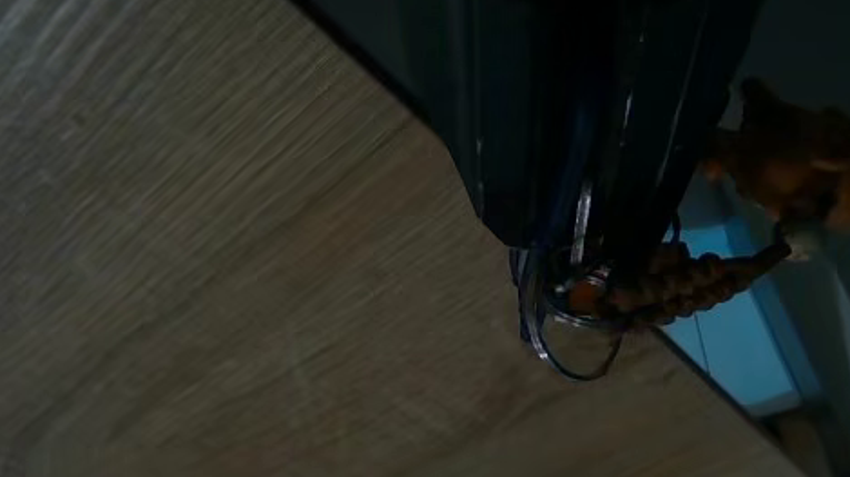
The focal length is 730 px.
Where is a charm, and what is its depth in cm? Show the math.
Pixel: (807, 167)
Edge pixels: (772, 218), (834, 109)
Size in the image = √((834 - 772)² + (218 - 109)²) = 125 px
Real size ≈ 1.6 cm
Distance from the camera = focal length · real size / size in the image = 730 · 1.6 / 125 = 9.3 cm
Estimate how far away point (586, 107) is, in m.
0.073
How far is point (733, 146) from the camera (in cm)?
9.6
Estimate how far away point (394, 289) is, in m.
0.208
